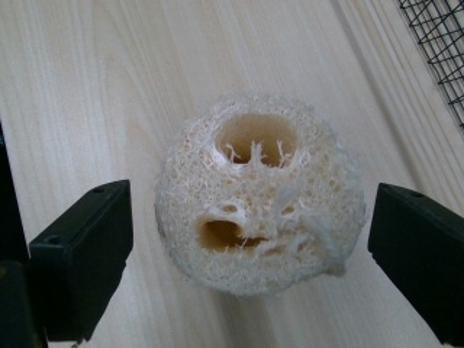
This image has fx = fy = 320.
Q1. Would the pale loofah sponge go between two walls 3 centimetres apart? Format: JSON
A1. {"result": false}

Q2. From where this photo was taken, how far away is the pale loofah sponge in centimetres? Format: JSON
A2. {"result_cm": 8.9}

